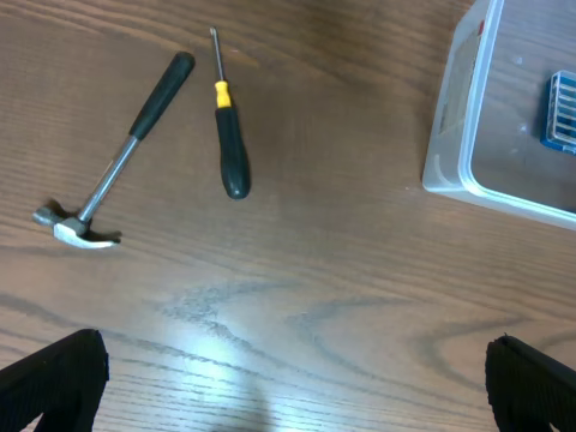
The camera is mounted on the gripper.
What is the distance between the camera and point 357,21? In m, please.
~0.348 meters.
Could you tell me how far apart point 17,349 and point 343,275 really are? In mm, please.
~278 millimeters.
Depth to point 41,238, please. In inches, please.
~12.8 inches.
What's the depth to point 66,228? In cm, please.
~31.6 centimeters.
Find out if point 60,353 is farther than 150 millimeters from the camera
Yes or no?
No.
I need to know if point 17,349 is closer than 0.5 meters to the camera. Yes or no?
Yes.
